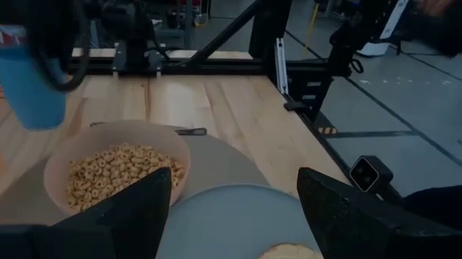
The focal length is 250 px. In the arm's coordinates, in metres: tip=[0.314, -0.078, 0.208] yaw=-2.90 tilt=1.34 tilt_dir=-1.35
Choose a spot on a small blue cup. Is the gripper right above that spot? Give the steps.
Small blue cup: pixel (37, 102)
Where the gripper would land: below the picture
Error right in the picture ≈ -0.240 m
Error up in the picture ≈ 0.218 m
Picture right, in the arm's axes = (cos(yaw), sin(yaw)) = (cos(-2.90), sin(-2.90)) = (-0.971, -0.239)
Picture up, in the arm's axes = (-sin(yaw), cos(yaw)) = (0.239, -0.971)
Move = error right · picture right + error up · picture up = -0.240 · (-0.971, -0.239) + 0.218 · (0.239, -0.971) = (0.285, -0.154) m
Goal = tip + move = (0.314, -0.078) + (0.285, -0.154) = (0.599, -0.232) m
Distance to move = √(0.285² + (-0.154)²) = 0.324 m
Lined up (within 0.02 m)? 0.324 ≥ 0.02, so no
